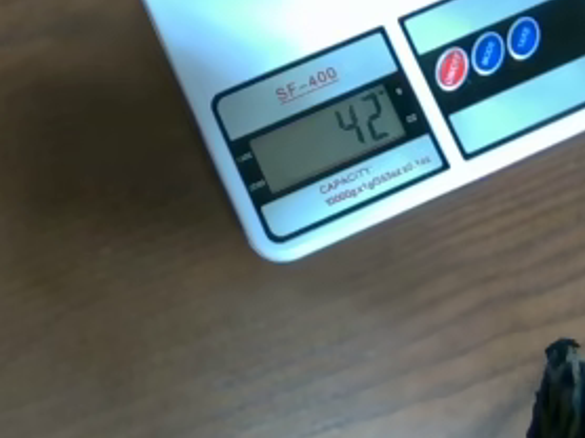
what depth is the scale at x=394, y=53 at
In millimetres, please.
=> 241 mm
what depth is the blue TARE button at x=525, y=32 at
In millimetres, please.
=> 243 mm
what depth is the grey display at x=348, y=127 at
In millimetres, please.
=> 237 mm
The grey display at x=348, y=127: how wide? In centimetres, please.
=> 1.9 cm
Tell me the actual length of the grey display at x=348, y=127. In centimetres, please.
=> 5.1 cm
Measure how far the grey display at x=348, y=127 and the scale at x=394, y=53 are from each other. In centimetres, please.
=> 3.1 cm
